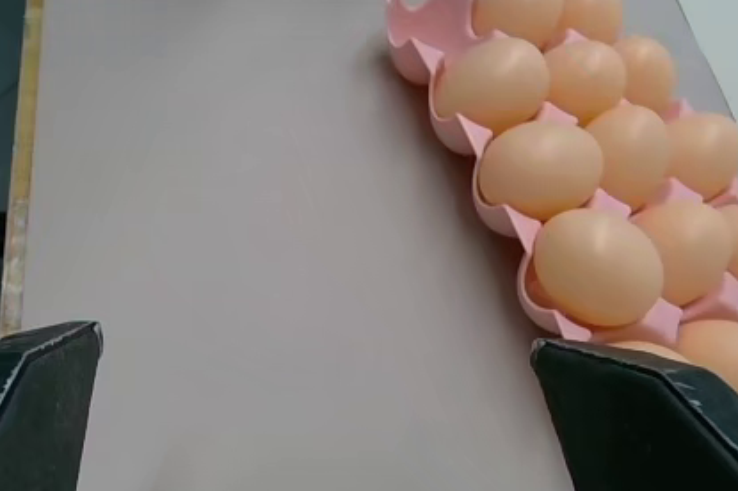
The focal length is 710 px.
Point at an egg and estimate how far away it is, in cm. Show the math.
Position in the image: (598, 269)
Endpoints: (534, 268), (662, 268)
Span in pixels = 662 − 534 = 128 px
Actual span ≈ 4.4 cm
Distance from the camera = focal length × actual span ÷ span in pixels = 710 × 4.4 ÷ 128 = 24.4 cm
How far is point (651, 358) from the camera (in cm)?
8.1
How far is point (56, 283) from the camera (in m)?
0.242
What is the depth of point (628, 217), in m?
0.282
